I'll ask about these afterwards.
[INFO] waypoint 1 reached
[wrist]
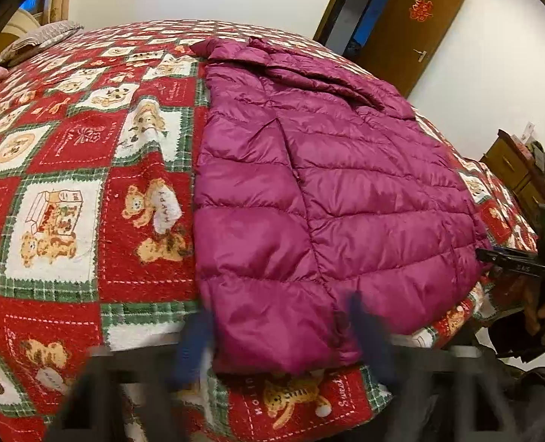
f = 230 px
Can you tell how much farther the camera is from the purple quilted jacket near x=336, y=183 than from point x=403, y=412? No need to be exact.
The purple quilted jacket near x=336, y=183 is farther by 13 cm.
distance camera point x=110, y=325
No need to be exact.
It's 8 cm away.
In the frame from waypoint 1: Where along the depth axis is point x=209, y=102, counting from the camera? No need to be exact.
21 cm, roughly.
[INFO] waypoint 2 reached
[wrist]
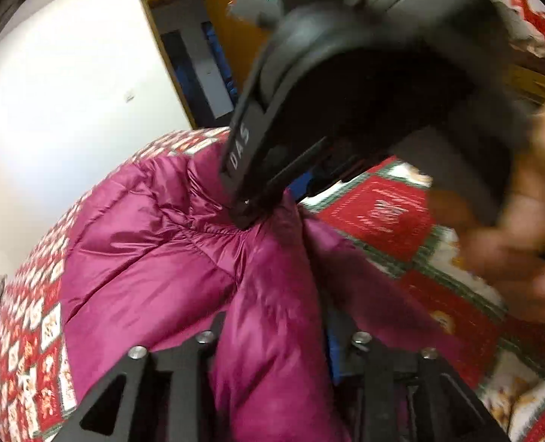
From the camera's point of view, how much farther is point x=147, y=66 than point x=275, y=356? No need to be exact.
Just about 154 cm.
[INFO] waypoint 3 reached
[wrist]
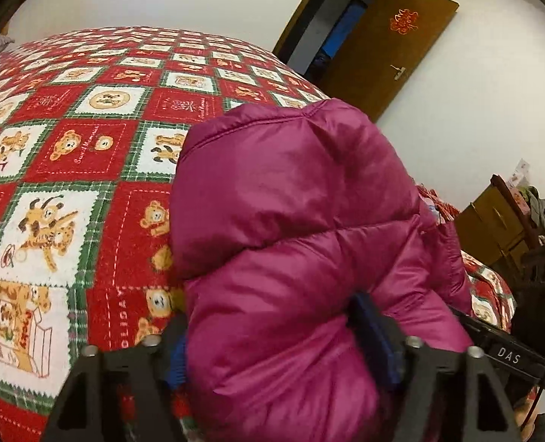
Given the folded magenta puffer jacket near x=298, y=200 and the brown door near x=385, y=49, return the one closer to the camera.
Looks like the folded magenta puffer jacket.
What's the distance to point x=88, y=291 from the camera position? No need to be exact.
I'd estimate 9 cm.
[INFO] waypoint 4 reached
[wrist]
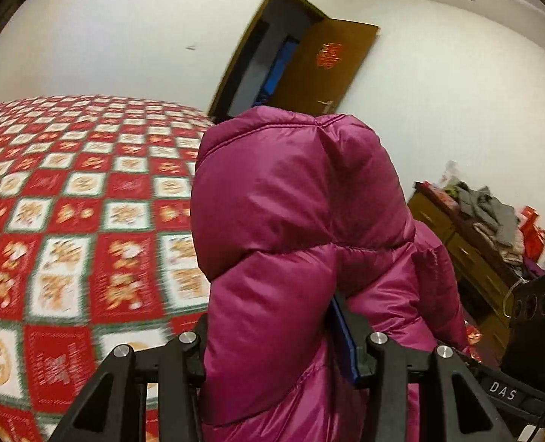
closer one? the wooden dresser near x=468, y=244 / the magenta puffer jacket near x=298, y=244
The magenta puffer jacket is closest.
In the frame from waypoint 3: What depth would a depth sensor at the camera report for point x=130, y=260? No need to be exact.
It's 11 cm away.
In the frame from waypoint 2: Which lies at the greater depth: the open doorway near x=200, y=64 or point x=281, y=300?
The open doorway near x=200, y=64 lies farther out.
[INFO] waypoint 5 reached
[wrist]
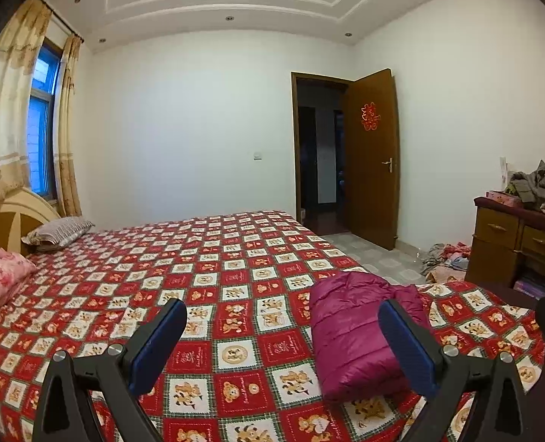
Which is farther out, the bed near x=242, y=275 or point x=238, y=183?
I think point x=238, y=183.
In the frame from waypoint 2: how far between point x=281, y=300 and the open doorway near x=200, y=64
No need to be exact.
Around 433 cm, point to point.
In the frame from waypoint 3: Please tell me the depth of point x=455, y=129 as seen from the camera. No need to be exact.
139 cm, roughly.
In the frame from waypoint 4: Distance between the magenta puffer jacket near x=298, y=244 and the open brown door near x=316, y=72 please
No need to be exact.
288 cm or so.
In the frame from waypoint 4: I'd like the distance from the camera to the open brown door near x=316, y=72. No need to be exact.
Roughly 230 cm from the viewpoint.
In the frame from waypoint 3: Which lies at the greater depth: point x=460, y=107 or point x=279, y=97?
The farther one is point x=460, y=107.
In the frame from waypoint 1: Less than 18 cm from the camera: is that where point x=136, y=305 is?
Yes
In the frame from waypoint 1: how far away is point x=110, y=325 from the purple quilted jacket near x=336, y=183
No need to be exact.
That's roughly 17 cm.
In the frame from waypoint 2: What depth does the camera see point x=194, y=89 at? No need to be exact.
325 cm.
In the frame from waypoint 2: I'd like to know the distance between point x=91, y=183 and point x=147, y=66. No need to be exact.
They're about 120 cm apart.
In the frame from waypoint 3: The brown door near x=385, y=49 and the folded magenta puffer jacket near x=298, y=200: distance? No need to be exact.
About 273 cm apart.
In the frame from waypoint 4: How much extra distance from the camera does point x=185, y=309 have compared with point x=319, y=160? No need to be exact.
by 14 cm
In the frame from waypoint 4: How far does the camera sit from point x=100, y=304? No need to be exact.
That's 19 cm.
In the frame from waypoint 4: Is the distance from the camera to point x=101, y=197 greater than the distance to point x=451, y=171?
No
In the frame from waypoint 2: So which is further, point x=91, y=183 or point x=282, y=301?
The more distant is point x=91, y=183.
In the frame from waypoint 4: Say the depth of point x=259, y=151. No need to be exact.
Looks like 10 cm.
